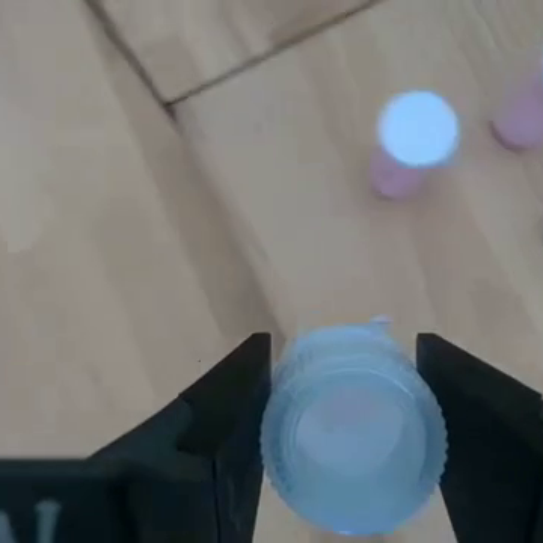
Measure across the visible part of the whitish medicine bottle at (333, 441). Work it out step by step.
Physical size ≈ 3.2 cm
Edges: (271, 481), (426, 382)
Apparent size = √((426 − 271)² + (481 − 382)²) = 184 px
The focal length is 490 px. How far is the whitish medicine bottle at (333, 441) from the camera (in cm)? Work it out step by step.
Distance = focal length × physical size / apparent size = 490 × 3.2 / 184 = 8.5 cm
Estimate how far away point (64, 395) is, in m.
0.27
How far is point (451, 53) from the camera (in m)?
0.23
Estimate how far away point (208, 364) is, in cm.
27.1
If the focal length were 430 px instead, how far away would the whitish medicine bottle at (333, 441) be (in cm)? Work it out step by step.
Distance = focal length × physical size / apparent size = 430 × 3.2 / 184 = 7.5 cm
